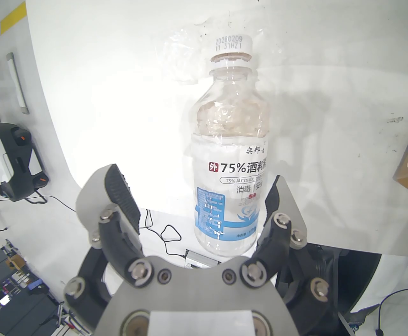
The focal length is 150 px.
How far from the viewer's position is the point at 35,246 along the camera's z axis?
243.1cm

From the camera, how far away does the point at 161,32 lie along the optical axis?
0.140 m

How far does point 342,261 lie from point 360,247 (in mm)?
539

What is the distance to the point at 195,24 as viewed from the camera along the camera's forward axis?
129 millimetres

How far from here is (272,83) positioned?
13.0 cm

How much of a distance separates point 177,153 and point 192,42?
0.113 metres

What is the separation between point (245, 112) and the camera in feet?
0.323

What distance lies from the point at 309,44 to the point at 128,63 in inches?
6.82

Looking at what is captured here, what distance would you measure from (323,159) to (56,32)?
0.348 metres

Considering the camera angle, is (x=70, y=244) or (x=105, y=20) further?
(x=70, y=244)

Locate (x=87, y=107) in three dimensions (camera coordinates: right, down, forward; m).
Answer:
(-0.155, -0.087, 0.204)

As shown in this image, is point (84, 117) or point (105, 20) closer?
point (105, 20)

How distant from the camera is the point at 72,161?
261mm

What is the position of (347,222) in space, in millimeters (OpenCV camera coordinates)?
(161, 57, 155)

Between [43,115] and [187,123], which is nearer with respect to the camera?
[187,123]

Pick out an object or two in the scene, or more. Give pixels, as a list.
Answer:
- clear bottle (231, 153)

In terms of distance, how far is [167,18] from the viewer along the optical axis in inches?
5.26

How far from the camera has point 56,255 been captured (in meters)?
2.214
